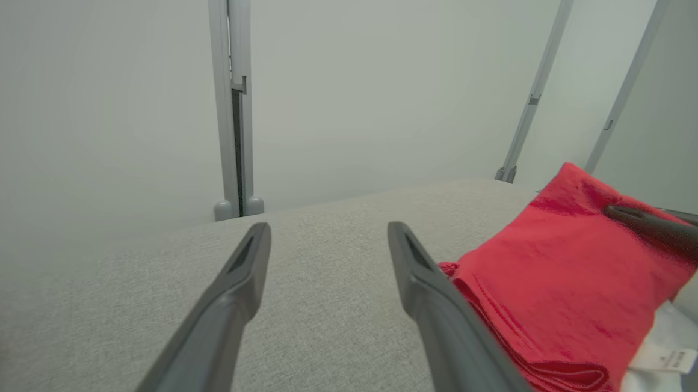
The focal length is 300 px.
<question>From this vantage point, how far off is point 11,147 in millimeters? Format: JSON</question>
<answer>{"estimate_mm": 429}</answer>
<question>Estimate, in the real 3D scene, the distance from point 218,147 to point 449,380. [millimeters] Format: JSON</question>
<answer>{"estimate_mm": 639}</answer>
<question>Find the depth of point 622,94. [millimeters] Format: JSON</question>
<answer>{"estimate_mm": 988}</answer>
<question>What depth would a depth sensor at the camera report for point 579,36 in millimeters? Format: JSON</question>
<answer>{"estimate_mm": 1028}</answer>
